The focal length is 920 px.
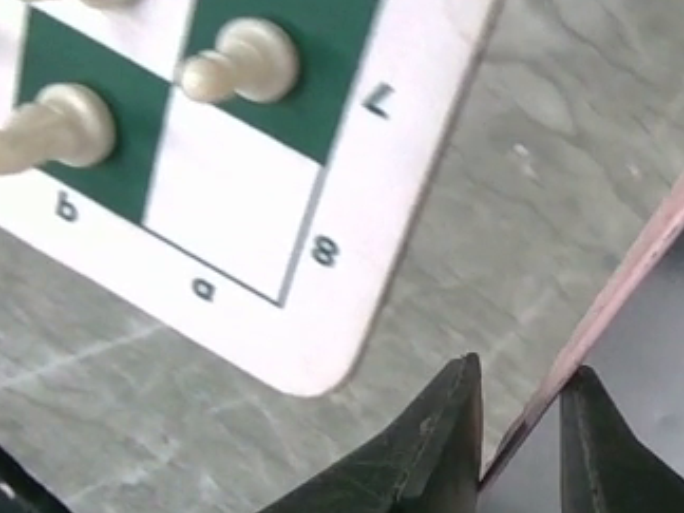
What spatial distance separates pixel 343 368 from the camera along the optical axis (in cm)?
21.0

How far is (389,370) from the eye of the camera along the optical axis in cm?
20.6

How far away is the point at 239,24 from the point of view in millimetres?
183

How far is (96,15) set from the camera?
0.20 m

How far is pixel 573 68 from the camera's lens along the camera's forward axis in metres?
0.16

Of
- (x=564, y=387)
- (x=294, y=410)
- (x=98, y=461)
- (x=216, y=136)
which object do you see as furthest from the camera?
(x=98, y=461)

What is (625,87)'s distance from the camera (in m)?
0.16

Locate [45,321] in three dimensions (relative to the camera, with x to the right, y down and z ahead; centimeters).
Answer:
(-7.2, 1.7, 25.3)

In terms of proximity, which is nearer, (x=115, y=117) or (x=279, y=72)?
(x=279, y=72)

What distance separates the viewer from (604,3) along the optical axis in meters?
0.15

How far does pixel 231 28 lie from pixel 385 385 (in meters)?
0.08

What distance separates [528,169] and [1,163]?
10.0 cm

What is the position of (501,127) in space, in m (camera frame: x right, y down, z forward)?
(0.030, -0.024, 0.170)

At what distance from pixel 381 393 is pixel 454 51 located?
81 mm

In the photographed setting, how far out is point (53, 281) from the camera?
24.5 cm

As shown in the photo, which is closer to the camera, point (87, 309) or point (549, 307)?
point (549, 307)

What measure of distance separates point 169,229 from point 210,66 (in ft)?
0.18
